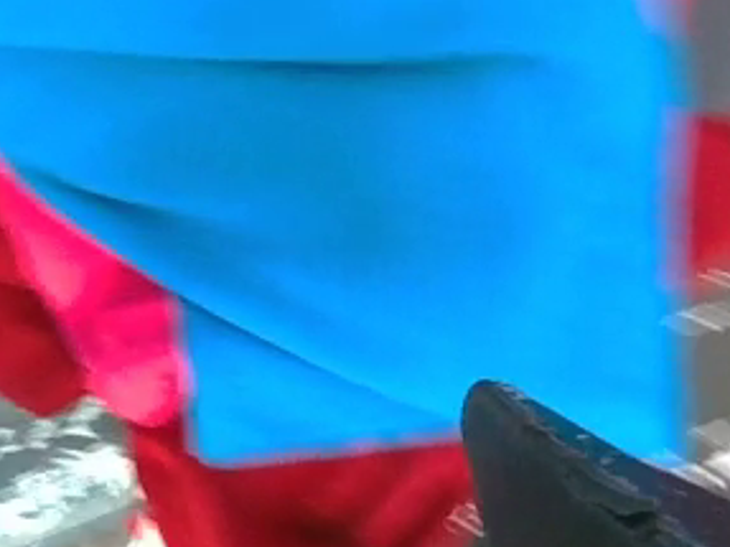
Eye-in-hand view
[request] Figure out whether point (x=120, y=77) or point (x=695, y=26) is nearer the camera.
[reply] point (x=120, y=77)
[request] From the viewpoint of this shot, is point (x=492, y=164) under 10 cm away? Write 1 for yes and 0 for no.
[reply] 0
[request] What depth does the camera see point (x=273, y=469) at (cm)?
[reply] approx. 21.7 cm
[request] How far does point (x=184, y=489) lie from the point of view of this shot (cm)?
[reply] approx. 21.3 cm
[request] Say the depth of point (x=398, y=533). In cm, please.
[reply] approx. 22.8 cm
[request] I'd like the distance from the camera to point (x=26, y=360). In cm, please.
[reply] approx. 25.0 cm
